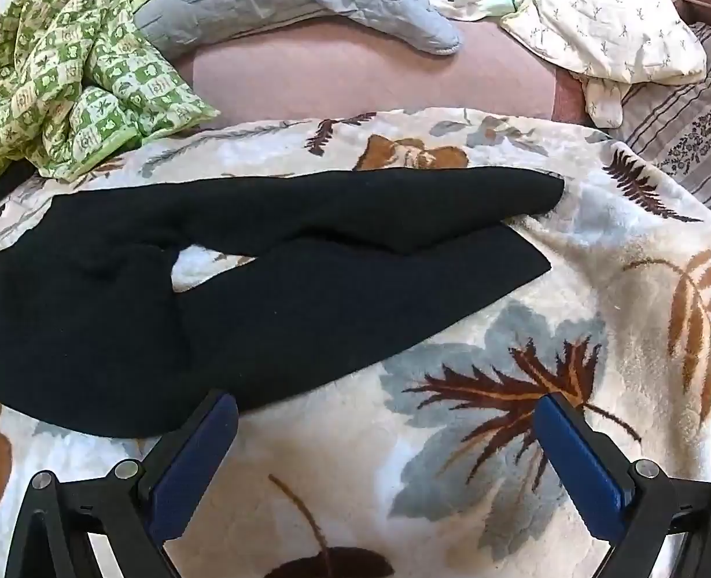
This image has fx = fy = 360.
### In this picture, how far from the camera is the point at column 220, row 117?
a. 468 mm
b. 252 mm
a

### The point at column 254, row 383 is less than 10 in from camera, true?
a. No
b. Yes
b

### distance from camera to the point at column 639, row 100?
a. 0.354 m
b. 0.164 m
a

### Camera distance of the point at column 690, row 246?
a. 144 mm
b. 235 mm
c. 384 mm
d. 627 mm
a

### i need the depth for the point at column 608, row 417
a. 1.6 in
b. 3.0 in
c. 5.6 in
c

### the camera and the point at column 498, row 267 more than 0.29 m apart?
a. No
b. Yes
a

